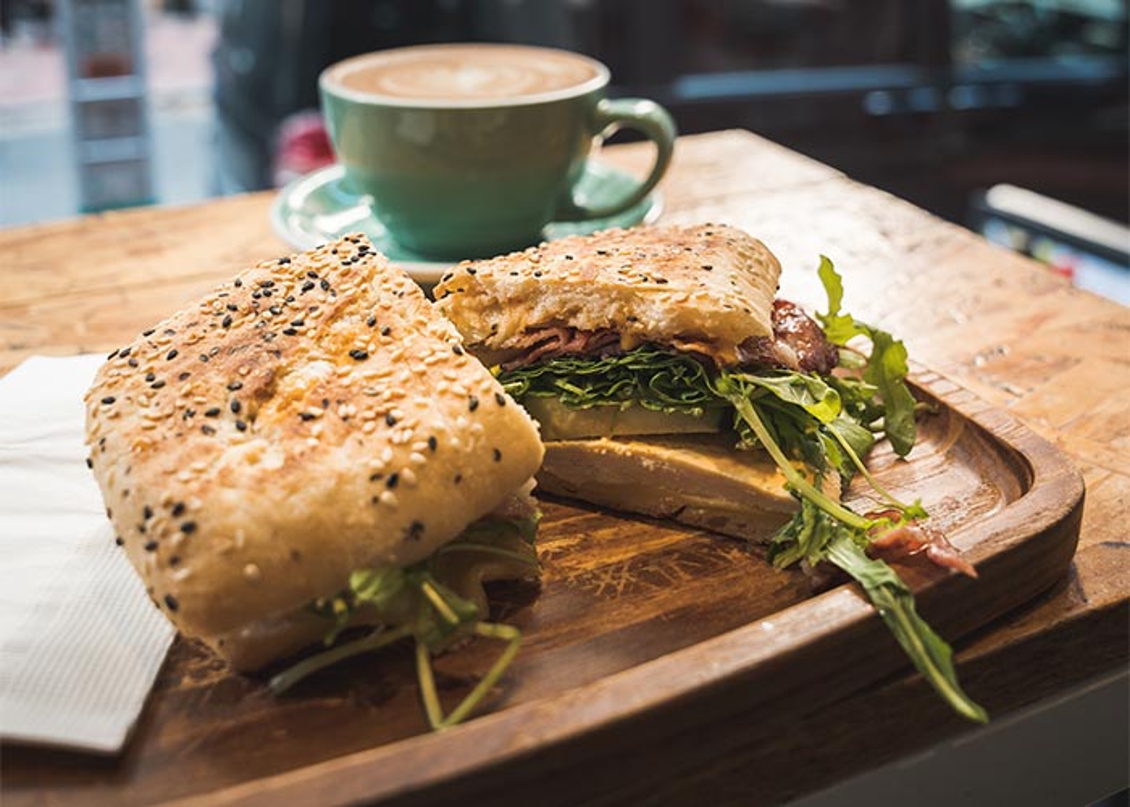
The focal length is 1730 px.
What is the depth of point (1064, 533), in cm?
43.3
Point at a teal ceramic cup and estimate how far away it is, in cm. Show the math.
Location: (478, 142)
Opposite edges: (330, 136), (672, 149)
Size in the image = √((672 − 330)² + (149 − 136)²) = 342 px
Actual size ≈ 11.6 cm
Distance = focal length × actual size / size in the image = 1730 × 11.6 / 342 = 58.7 cm
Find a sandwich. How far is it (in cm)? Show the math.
Location: (711, 399)
Opposite edges: (464, 263), (972, 573)
Size in the image = √((972 − 464)² + (573 − 263)²) = 595 px
Actual size ≈ 16.4 cm
Distance = focal length × actual size / size in the image = 1730 × 16.4 / 595 = 47.7 cm
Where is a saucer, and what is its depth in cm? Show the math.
Location: (352, 213)
Opposite edges: (272, 220), (659, 207)
Size in the image = √((659 − 272)² + (220 − 207)²) = 387 px
Actual size ≈ 14.0 cm
Distance = focal length × actual size / size in the image = 1730 × 14.0 / 387 = 62.6 cm
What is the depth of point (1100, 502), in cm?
47.4
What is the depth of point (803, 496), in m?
0.450
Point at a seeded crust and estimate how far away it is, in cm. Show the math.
Location: (296, 439)
Opposite edges: (105, 501), (489, 375)
Size in the image = √((489 − 105)² + (501 − 375)²) = 404 px
Actual size ≈ 9.8 cm
Distance = focal length × actual size / size in the image = 1730 × 9.8 / 404 = 42.0 cm
